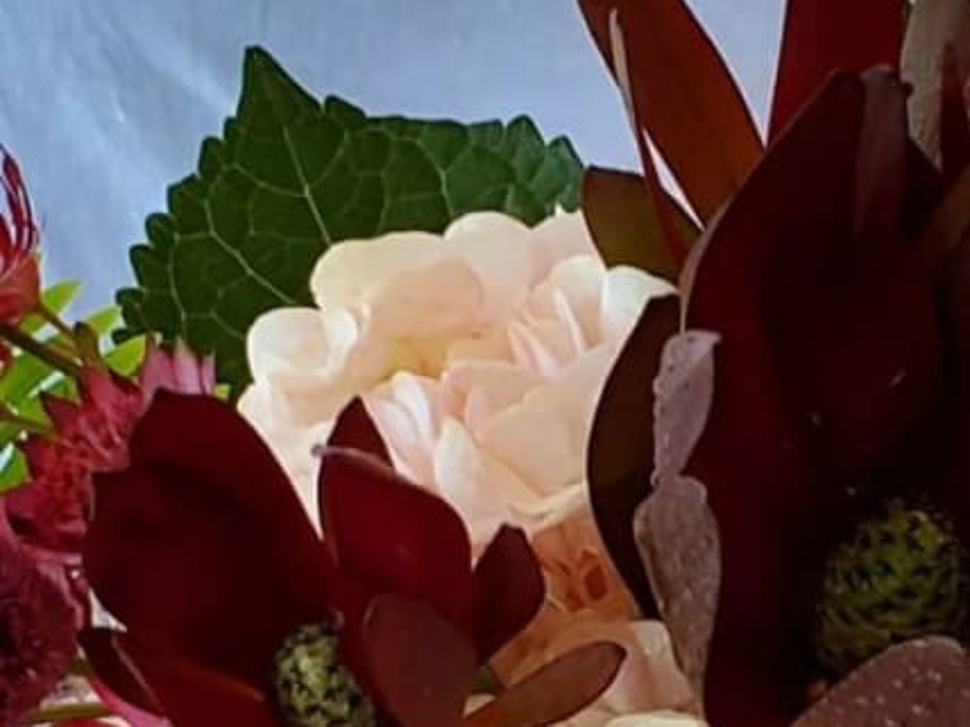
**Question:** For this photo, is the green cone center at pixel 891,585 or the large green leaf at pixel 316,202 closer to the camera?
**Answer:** Going with the green cone center.

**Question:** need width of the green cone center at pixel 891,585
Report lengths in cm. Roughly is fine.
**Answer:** Somewhere near 2 cm.

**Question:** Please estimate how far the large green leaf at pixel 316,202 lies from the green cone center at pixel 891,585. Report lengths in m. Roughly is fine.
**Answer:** Somewhere around 0.14 m.

